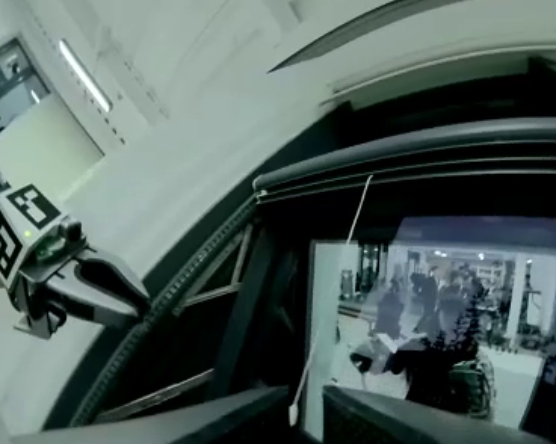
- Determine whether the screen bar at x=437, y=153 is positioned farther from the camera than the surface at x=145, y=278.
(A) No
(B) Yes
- (A) No
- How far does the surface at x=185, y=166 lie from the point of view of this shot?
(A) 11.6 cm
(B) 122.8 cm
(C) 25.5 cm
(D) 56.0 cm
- (D) 56.0 cm
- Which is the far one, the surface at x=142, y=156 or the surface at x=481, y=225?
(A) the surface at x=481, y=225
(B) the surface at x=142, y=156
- (B) the surface at x=142, y=156
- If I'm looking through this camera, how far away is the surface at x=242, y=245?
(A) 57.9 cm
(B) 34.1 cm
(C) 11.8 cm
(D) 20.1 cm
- (A) 57.9 cm
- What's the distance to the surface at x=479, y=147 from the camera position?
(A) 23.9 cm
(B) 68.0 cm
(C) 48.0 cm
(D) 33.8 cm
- (A) 23.9 cm
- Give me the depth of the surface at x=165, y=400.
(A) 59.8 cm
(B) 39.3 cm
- (B) 39.3 cm
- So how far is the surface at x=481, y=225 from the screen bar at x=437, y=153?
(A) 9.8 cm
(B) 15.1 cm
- (B) 15.1 cm
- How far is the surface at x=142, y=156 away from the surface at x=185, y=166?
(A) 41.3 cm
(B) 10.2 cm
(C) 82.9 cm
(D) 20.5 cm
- (B) 10.2 cm
